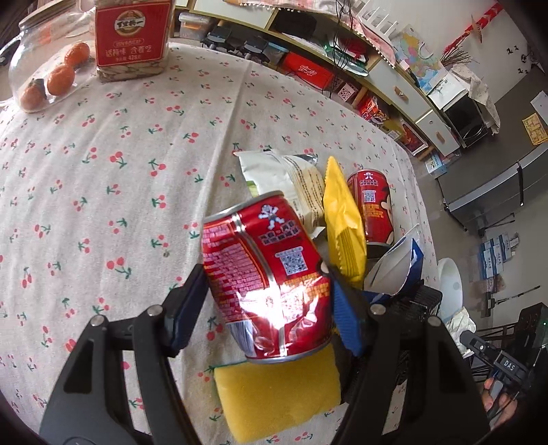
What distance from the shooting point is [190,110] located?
18.3 centimetres

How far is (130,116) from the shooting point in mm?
154

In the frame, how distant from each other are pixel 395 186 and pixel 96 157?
1.269 ft

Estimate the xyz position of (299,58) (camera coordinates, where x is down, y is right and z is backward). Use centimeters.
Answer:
(-80.7, 17.5, -85.7)

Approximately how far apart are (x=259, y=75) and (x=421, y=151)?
158.0 cm

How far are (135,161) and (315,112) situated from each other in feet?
0.798

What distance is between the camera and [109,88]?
0.154 m

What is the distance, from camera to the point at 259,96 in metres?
0.235

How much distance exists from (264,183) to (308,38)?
41.88 inches

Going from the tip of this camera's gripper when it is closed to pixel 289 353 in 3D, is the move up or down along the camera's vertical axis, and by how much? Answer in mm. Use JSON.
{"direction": "down", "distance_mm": 32}

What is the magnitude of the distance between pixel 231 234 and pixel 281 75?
0.294 metres

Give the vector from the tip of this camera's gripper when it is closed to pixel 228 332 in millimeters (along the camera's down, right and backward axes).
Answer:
(48, -25, 0)

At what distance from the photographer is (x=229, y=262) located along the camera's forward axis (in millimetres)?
98

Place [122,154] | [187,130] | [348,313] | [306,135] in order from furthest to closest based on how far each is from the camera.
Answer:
1. [306,135]
2. [187,130]
3. [122,154]
4. [348,313]

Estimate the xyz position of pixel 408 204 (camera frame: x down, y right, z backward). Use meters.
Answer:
(-0.018, 0.239, -0.293)

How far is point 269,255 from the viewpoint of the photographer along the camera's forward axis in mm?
96

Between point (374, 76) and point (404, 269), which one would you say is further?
point (374, 76)

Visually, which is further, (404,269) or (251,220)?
(404,269)

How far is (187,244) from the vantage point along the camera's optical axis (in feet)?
0.457

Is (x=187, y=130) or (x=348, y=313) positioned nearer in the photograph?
(x=348, y=313)

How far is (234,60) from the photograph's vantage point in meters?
0.245

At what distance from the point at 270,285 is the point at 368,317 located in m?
0.047

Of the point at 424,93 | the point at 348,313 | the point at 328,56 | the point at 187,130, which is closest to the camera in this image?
the point at 348,313

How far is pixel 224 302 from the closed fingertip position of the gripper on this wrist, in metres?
0.038

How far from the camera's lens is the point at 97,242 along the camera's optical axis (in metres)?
0.112

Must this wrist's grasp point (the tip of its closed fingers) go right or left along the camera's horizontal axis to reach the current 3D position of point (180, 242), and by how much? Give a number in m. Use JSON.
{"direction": "left", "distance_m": 0.059}

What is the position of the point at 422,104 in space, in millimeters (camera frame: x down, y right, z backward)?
(-657, 933, -860)
